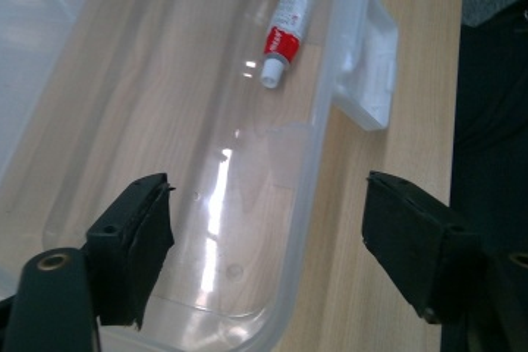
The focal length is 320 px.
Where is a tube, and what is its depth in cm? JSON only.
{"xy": [292, 15], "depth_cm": 24.4}
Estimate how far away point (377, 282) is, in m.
0.198
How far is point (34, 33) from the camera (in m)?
0.303
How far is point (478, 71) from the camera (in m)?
0.265
